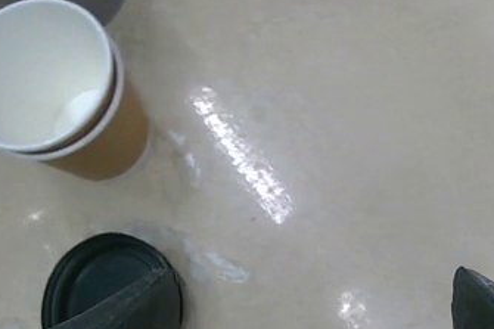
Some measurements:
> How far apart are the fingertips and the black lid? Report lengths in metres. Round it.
0.27
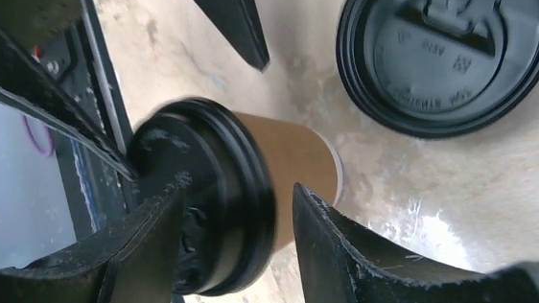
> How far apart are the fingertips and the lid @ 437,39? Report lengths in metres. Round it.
0.12
